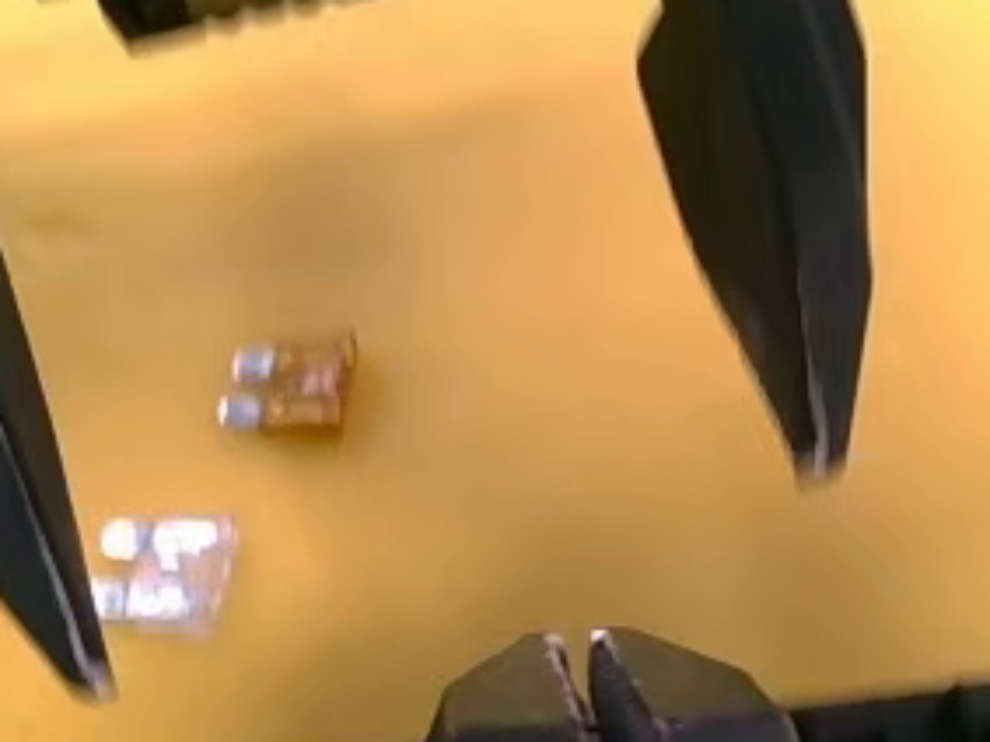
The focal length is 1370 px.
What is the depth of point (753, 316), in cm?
13.8
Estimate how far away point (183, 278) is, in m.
0.210
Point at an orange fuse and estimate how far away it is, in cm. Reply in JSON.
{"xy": [292, 383], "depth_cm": 19.5}
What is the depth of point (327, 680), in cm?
16.7
